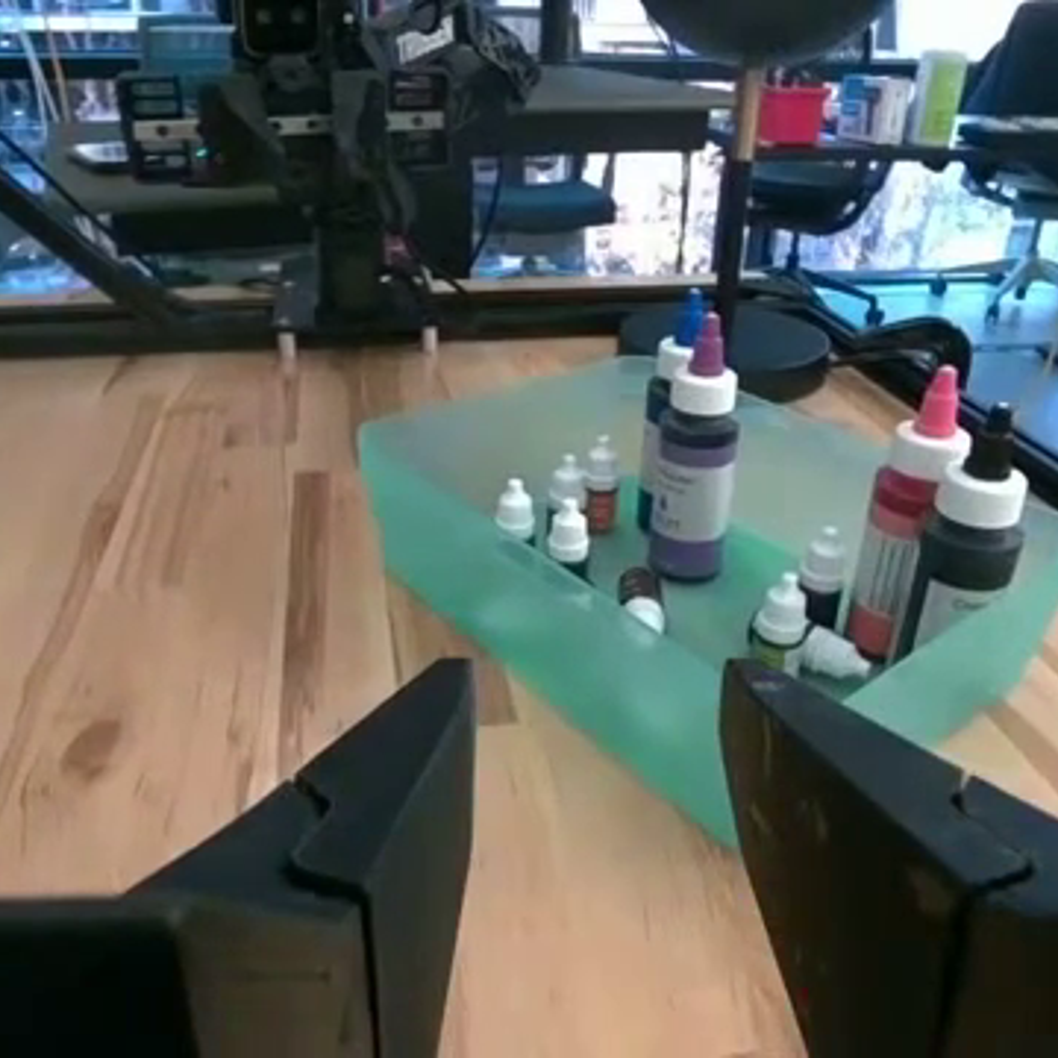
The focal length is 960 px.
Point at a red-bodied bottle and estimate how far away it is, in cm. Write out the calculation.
Position in the image: (930, 445)
Edges: (855, 641), (955, 374)
Size in the image = √((955 − 855)² + (641 − 374)²) = 285 px
Actual size ≈ 11.1 cm
Distance from the camera = focal length × actual size ÷ size in the image = 960 × 11.1 ÷ 285 = 37.4 cm
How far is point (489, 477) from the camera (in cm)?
49.3
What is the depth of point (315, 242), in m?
0.70
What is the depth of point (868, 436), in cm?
59.8
